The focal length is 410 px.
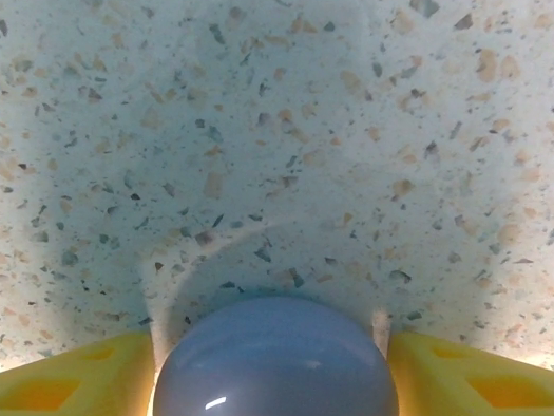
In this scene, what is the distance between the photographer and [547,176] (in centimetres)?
8.1

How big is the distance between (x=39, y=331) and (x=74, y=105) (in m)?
0.05

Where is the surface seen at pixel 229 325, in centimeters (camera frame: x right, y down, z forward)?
(-0.9, 2.2, 7.6)

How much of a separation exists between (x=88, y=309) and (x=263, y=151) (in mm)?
52

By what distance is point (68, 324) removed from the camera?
91 millimetres

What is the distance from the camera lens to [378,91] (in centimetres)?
7.5

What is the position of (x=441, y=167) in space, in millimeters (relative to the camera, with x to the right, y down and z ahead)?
(31, -8, 80)

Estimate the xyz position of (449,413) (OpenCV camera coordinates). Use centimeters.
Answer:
(2.7, 3.3, 6.7)

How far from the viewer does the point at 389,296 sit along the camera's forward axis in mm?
89

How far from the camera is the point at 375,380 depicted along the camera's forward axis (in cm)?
7.8

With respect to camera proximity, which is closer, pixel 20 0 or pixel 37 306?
pixel 20 0

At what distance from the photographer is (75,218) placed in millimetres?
82

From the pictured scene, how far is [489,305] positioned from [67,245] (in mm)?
91

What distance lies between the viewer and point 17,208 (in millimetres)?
82

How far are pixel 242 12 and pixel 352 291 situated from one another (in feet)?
0.19

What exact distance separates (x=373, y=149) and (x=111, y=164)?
0.05 meters

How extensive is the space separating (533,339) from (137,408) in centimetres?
8.7

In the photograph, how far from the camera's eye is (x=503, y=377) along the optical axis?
7.2 centimetres

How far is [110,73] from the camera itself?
0.239 ft
